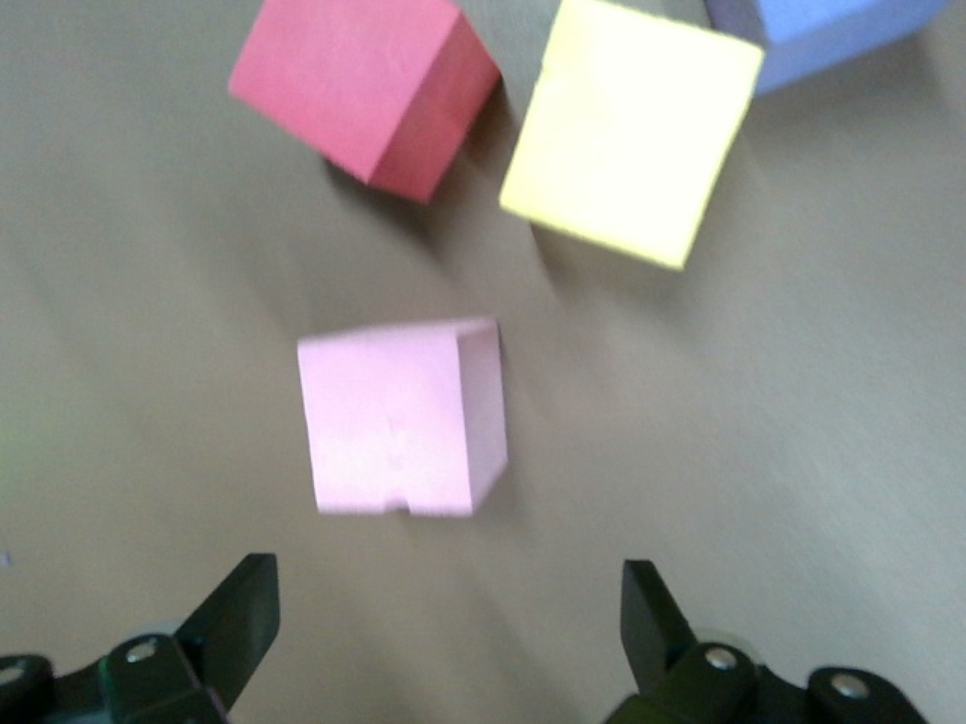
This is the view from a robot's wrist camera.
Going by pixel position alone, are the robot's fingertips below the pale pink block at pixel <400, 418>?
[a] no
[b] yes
[b]
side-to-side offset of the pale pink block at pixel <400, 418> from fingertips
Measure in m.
0.019 meters left
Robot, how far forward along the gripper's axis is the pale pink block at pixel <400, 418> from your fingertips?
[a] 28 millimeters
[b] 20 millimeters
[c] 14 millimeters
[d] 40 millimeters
[d]
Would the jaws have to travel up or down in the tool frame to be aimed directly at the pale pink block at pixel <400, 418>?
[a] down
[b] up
[b]
